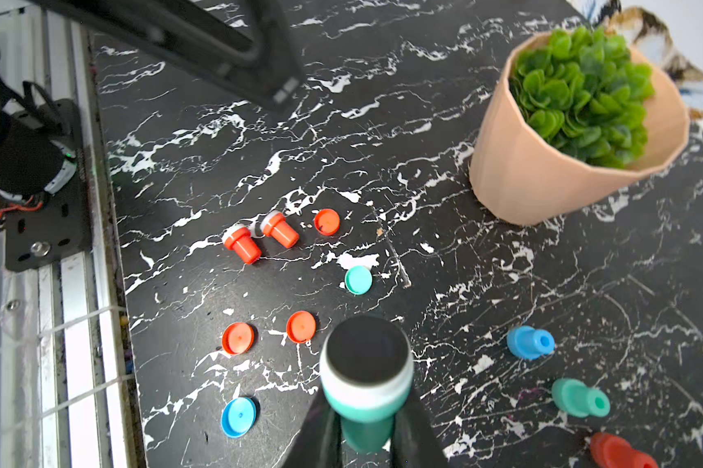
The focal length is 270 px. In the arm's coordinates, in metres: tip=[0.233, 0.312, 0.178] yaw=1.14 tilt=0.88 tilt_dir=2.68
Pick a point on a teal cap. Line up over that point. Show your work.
Teal cap: pixel (358, 280)
Where the gripper would land: (371, 382)
Gap right in the picture ≈ -0.007 m
Gap up in the picture ≈ 0.071 m
Picture right, in the arm's axes = (cos(yaw), sin(yaw)) = (cos(1.14), sin(1.14)) = (0.418, 0.909)
Picture up, in the arm's axes = (-sin(yaw), cos(yaw)) = (-0.909, 0.418)
Move = gap right × picture right + gap up × picture up = -0.007 × (0.418, 0.909) + 0.071 × (-0.909, 0.418) = (-0.067, 0.023) m
New position = tip + move = (0.233, 0.312) + (-0.067, 0.023) = (0.166, 0.335) m
Distance to move = √((-0.067)² + 0.023²) = 0.071 m
Lined up already (within 0.02 m)? 0.071 ≥ 0.02, so no
